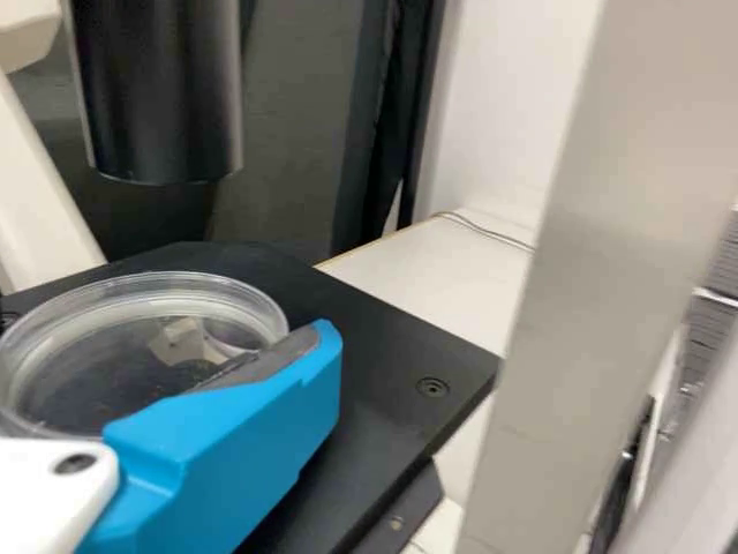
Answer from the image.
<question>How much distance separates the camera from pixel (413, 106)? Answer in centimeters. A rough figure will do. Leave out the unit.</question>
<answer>82</answer>
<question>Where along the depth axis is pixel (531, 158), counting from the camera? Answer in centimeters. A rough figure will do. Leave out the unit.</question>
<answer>74</answer>
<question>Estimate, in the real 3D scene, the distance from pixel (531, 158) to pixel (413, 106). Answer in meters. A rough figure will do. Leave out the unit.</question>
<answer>0.20</answer>
